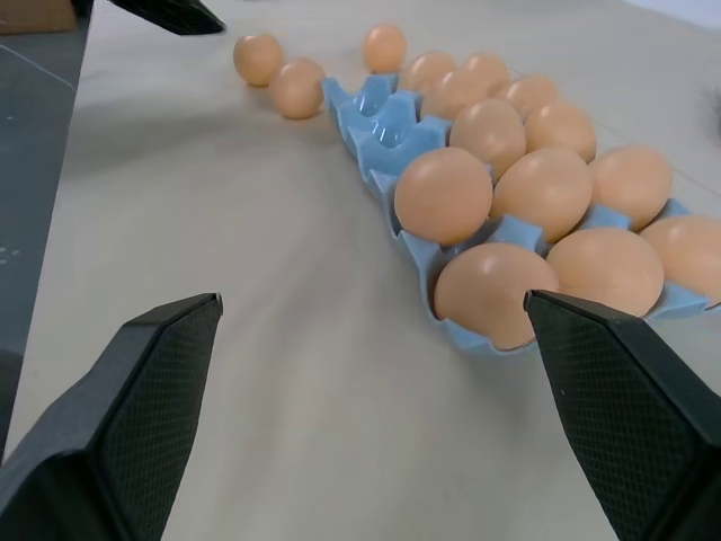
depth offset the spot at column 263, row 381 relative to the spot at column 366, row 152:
-72mm
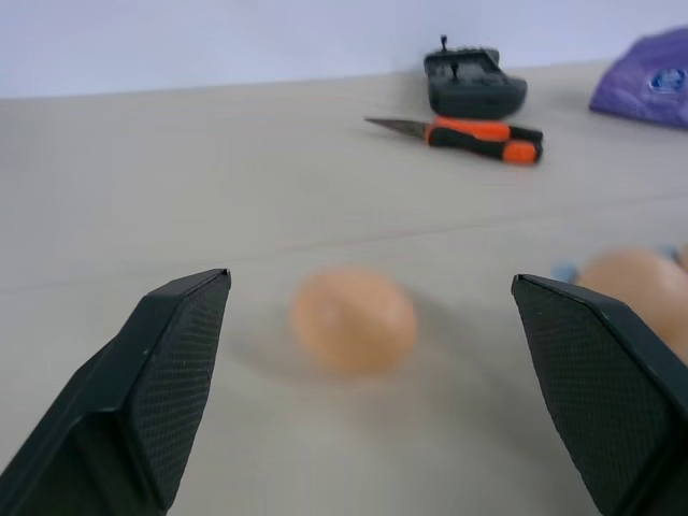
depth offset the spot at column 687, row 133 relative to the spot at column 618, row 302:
362mm
